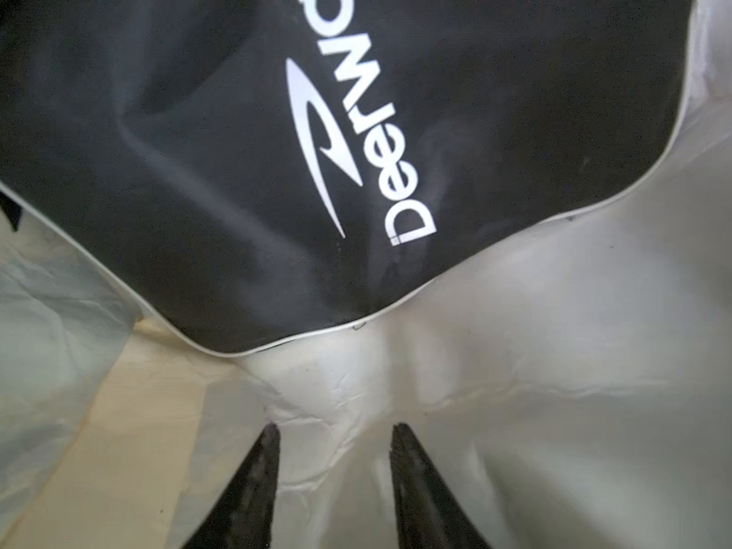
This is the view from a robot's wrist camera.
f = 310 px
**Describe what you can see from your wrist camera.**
A black case with pale edging, a white logo and partly visible white lettering fills the upper part of the view. Beneath it is a shiny, wrinkled, silvery-grey surface, with a tan strip at the lower left. The two dark tips of your gripper reach in from the bottom edge.

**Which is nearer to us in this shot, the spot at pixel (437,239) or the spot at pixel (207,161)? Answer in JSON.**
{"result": "spot at pixel (207,161)"}

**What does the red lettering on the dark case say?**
The lettering on the case is white, not red, and the part in view reads "Deerw" before it is cut off.

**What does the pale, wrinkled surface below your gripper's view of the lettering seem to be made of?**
It seems to be made of thin, shiny plastic sheeting or film.

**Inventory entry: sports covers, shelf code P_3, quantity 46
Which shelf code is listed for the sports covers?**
The listed shelf code is P_3.

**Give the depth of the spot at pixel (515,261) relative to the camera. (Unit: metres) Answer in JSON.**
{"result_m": 0.180}

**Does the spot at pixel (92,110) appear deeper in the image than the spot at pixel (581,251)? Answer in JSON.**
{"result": false}

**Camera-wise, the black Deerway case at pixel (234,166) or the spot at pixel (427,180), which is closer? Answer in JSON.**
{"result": "black Deerway case at pixel (234,166)"}

